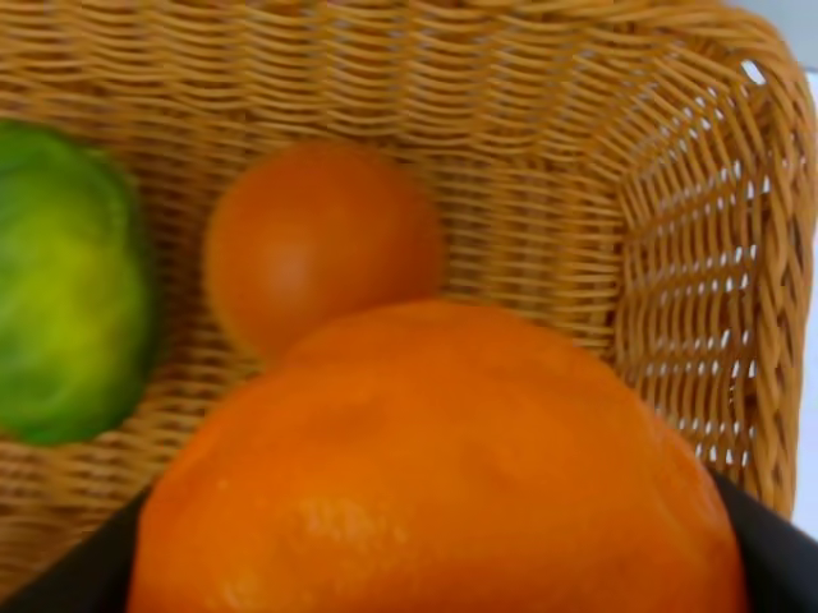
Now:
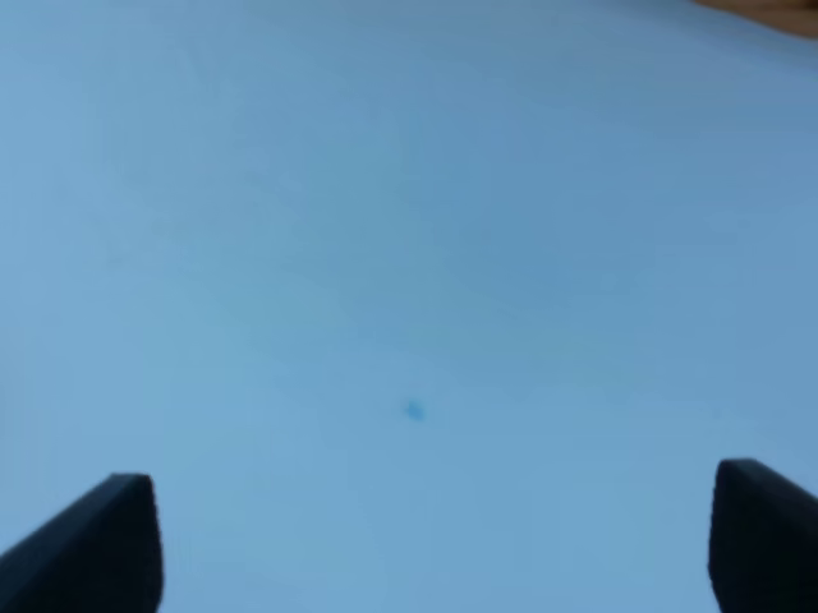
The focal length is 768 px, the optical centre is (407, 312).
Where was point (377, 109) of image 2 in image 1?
out of view
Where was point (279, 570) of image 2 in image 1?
out of view
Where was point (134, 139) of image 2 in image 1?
out of view
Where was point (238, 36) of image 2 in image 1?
out of view
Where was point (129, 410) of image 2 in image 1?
out of view
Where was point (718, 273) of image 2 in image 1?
out of view
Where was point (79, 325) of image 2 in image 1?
out of view
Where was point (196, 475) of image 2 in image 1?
out of view
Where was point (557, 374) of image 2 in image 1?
out of view
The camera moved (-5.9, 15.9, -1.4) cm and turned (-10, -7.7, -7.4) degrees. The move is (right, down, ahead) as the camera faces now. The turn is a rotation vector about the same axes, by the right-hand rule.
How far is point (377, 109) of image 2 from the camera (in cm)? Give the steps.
Match in image 1: out of view, so can't triangulate
Estimated depth ≈ 29.2 cm
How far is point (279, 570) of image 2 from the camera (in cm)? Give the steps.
Match in image 1: out of view, so can't triangulate
Estimated depth ≈ 31.2 cm
